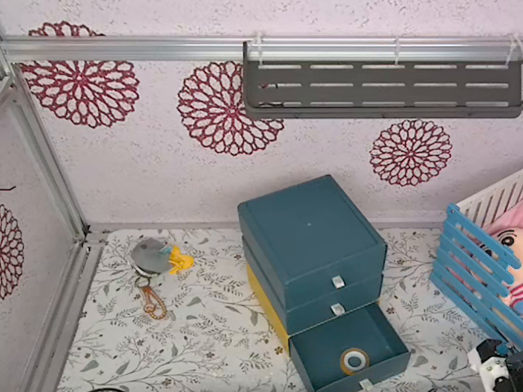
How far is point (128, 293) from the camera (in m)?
1.12
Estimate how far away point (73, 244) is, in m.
1.28
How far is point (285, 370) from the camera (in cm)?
101.0
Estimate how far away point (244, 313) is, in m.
1.10
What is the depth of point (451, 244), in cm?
102.9
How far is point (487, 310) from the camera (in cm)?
102.3
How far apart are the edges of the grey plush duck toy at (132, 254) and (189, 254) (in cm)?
12.6
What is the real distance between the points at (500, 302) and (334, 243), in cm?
33.3
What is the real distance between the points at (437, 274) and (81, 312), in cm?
71.8
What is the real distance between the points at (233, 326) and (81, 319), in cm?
30.1
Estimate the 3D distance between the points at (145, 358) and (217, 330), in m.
0.14
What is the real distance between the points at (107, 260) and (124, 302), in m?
0.13
